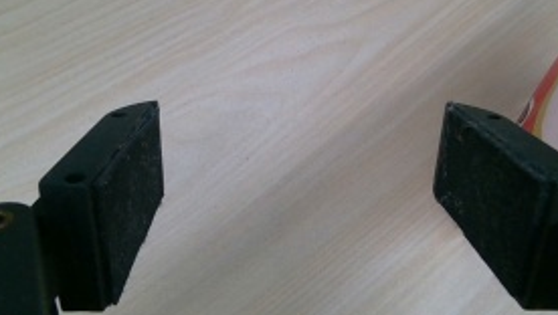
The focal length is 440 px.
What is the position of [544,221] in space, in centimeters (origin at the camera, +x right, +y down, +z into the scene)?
(4.4, 1.0, 7.3)

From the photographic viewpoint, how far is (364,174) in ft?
0.704

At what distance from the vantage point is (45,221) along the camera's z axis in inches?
2.84

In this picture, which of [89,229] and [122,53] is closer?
[89,229]

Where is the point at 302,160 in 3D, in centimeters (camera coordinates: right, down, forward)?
(1.1, 0.1, 21.5)

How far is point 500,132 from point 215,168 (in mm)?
144

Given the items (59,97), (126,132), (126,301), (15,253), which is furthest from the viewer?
(59,97)

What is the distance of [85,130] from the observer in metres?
0.212

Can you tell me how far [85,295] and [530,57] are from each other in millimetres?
260

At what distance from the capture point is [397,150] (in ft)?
0.725

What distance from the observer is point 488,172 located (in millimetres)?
87

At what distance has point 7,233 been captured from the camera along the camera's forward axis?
6.7 cm

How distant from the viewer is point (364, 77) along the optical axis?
235mm

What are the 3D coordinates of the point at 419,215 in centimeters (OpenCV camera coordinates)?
(6.6, 2.7, 20.9)

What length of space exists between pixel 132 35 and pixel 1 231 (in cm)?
18.8

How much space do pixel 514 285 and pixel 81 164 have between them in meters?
0.080

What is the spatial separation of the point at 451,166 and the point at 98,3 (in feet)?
0.716

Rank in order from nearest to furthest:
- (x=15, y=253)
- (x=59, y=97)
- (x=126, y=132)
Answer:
1. (x=15, y=253)
2. (x=126, y=132)
3. (x=59, y=97)

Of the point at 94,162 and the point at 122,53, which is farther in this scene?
the point at 122,53

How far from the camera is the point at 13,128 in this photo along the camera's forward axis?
210 millimetres

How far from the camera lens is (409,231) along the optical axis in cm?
20.5

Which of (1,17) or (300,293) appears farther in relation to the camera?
(1,17)

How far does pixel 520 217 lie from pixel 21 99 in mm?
224
